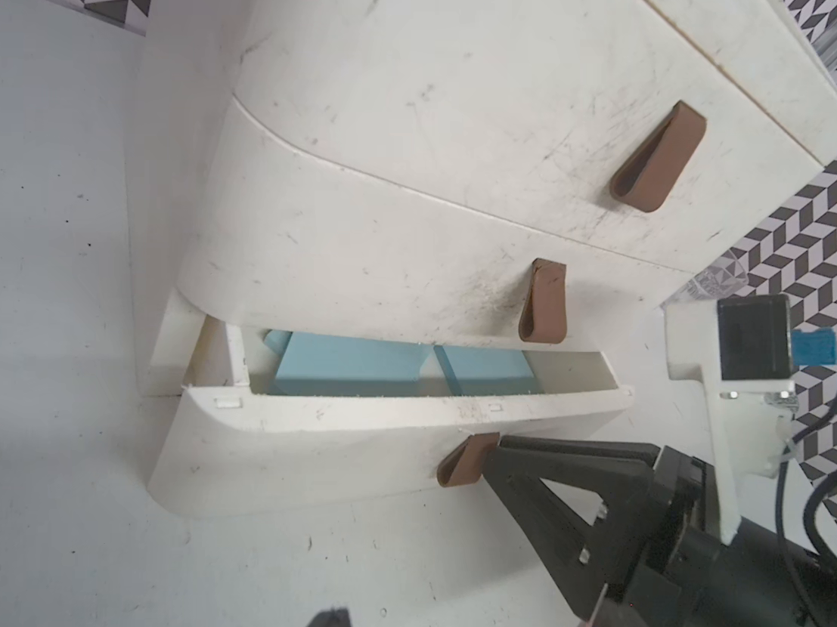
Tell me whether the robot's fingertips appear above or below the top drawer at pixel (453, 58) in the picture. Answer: Below.
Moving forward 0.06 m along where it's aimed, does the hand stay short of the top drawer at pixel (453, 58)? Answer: Yes.
